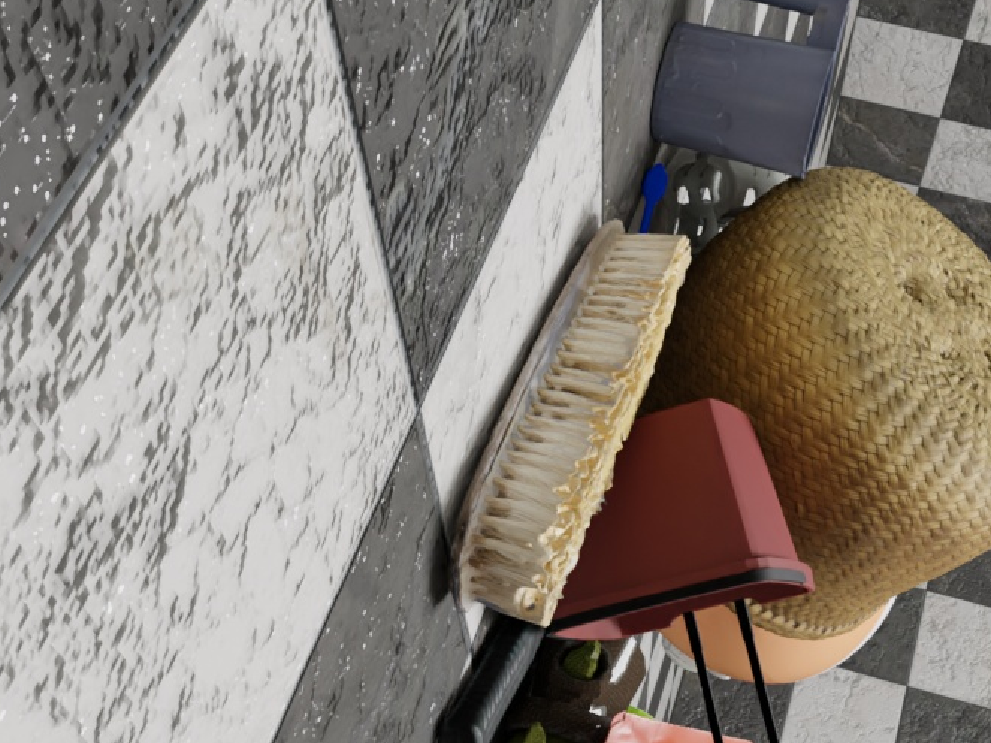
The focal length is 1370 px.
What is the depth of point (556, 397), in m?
0.69
